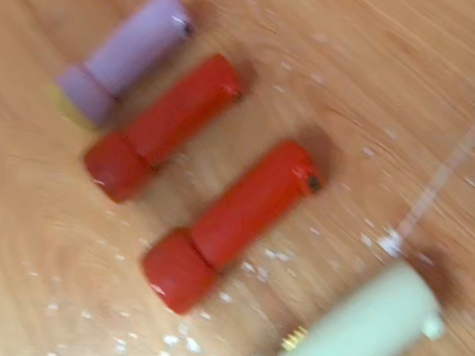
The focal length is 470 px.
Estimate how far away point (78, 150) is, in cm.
38.6
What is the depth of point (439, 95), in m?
0.31
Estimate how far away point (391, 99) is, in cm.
32.3
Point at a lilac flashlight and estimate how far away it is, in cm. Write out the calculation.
Location: (131, 56)
Endpoints: (73, 107), (182, 3)
Span in the image = sqrt((182 - 73)^2 + (107 - 3)^2) = 151 px
True span: about 11.2 cm
Depth = focal length * true span / span in the image = 470 * 11.2 / 151 = 34.9 cm
